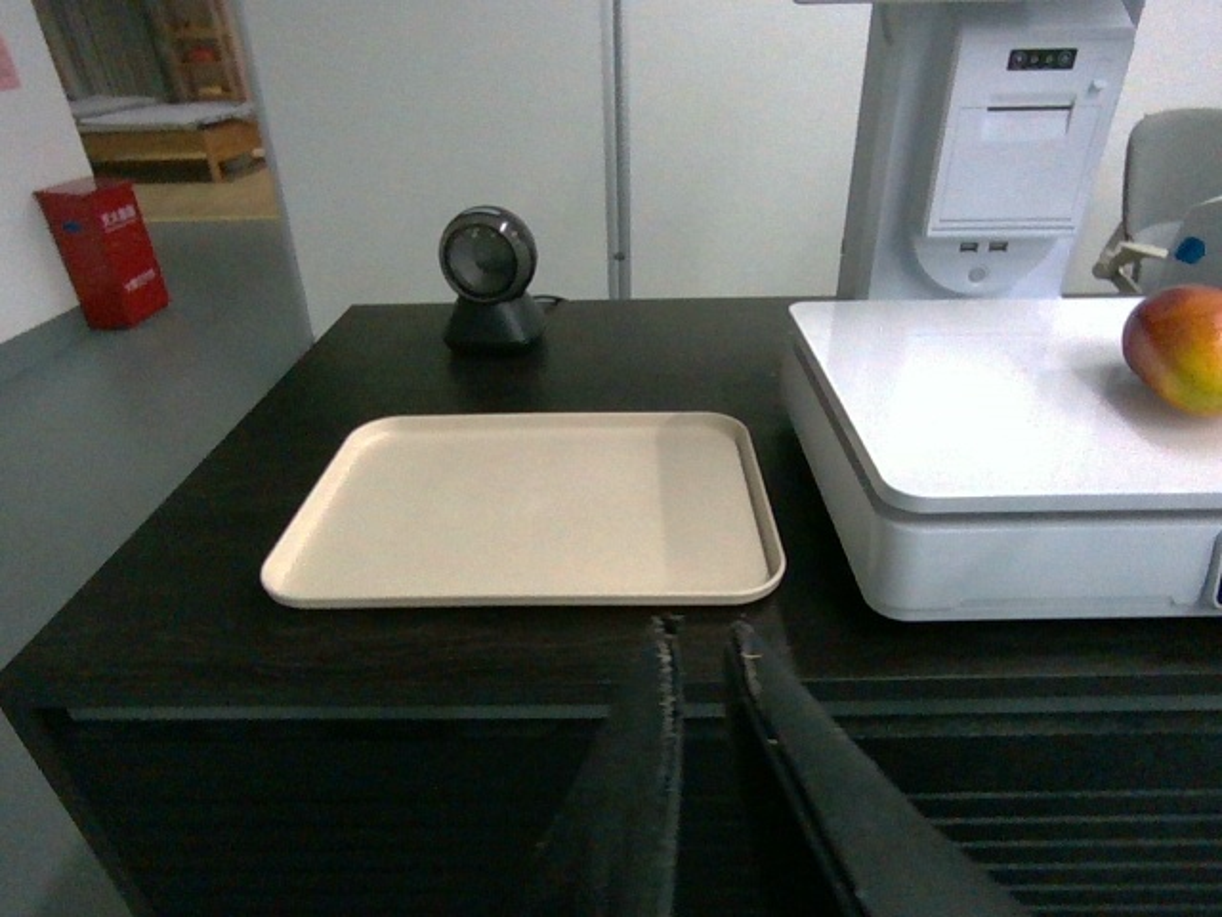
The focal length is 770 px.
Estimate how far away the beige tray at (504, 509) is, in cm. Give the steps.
Real size ≈ 30.1 cm
Endpoints: (298, 512), (767, 506)
Size in pixels = √((767 − 298)² + (512 − 506)²) = 469 px
Depth = focal length × real size / size in pixels = 770 × 30.1 / 469 = 49.4 cm
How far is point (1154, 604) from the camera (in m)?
0.377
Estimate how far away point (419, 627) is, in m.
0.419
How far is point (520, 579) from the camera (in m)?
0.450
